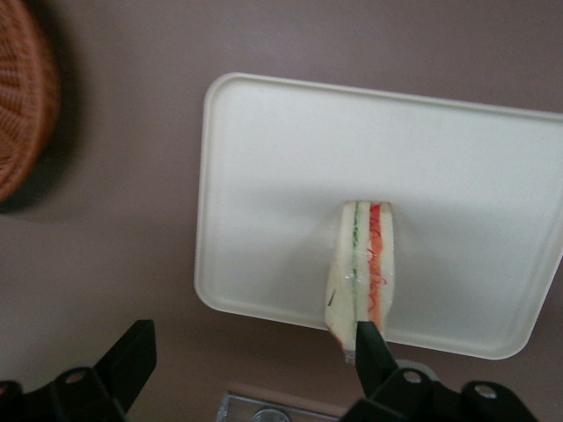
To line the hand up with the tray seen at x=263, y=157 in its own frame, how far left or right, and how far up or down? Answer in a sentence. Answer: The in-plane displacement from the gripper axis to the tray seen at x=263, y=157 amounts to 0.8 centimeters to the left and 7.9 centimeters up.
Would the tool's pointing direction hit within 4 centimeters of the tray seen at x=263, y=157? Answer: Nope.
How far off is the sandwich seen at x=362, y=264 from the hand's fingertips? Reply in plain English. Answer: Straight-line range from the fingertips to the sandwich seen at x=362, y=264: 17.1 centimeters.
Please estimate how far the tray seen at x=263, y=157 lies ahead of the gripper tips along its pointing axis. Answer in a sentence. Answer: The tray seen at x=263, y=157 lies ahead of the gripper tips, along the gripper axis, by 21.0 centimeters.
